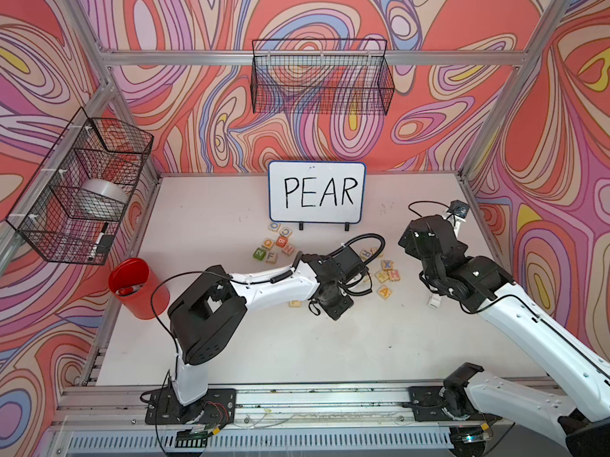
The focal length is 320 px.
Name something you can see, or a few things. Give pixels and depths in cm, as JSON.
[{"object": "white tape roll", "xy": [98, 198], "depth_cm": 71.2}]
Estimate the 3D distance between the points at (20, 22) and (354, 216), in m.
0.941
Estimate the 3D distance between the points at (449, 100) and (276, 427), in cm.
104.4
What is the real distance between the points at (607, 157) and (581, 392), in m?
0.529
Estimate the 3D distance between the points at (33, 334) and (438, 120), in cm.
125.2
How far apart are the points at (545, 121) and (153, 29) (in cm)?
107.3
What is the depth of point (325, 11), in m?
0.852
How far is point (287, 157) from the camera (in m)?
1.214
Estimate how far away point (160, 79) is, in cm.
97.4
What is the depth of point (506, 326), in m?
0.480
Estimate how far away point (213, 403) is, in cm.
74.6
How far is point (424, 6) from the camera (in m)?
0.839
